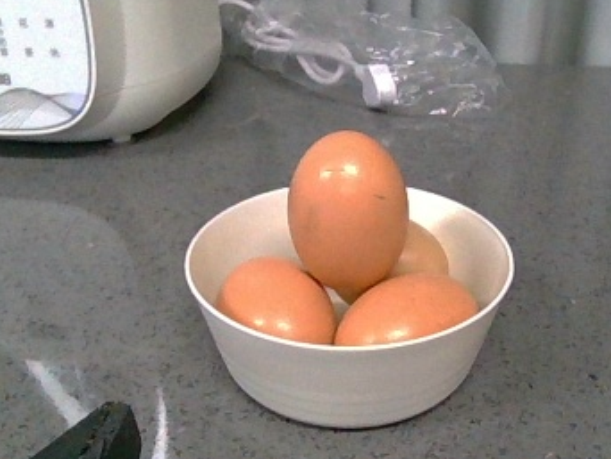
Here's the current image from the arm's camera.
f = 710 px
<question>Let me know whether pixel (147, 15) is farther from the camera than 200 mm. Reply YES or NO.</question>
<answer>YES.</answer>
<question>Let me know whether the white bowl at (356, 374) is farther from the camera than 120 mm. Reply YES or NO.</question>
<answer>YES.</answer>
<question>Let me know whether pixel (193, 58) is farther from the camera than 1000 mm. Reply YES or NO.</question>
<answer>NO.</answer>
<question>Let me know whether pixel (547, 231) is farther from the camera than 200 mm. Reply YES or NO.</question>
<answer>YES.</answer>
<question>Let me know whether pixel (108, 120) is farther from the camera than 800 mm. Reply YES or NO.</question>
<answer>NO.</answer>
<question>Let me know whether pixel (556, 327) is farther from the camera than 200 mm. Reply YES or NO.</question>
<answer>YES.</answer>
